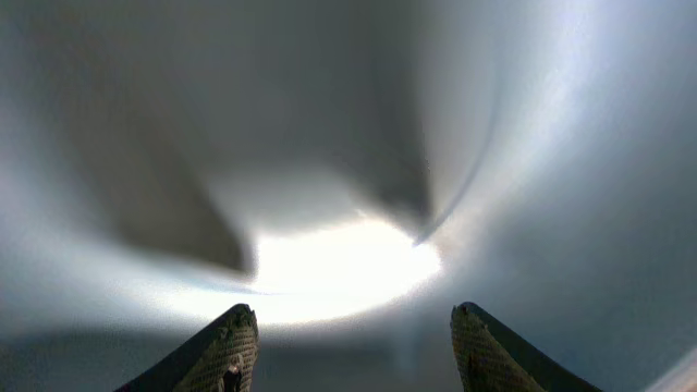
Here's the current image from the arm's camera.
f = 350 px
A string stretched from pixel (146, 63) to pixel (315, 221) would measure 6 centimetres.
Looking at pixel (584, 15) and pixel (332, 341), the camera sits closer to pixel (584, 15).
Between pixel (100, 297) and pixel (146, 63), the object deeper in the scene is pixel (100, 297).
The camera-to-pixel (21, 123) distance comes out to 8 centimetres.
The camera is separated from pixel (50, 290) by 10 centimetres.
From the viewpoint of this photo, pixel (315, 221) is 10 centimetres away.
